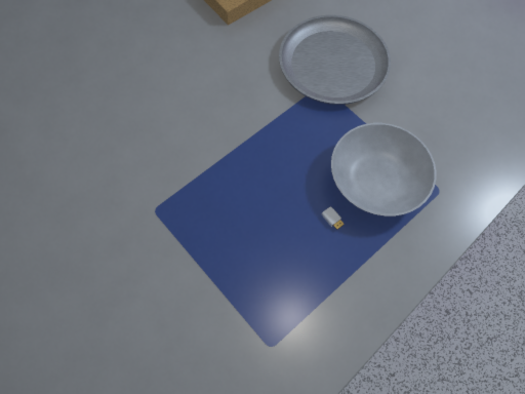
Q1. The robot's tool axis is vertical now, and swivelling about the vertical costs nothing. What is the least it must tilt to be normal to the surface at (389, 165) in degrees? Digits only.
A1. 1

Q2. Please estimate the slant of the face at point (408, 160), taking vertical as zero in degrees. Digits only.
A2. 50

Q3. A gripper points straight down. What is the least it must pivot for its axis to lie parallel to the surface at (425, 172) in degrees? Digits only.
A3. 37

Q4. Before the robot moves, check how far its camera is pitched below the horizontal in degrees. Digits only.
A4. 66

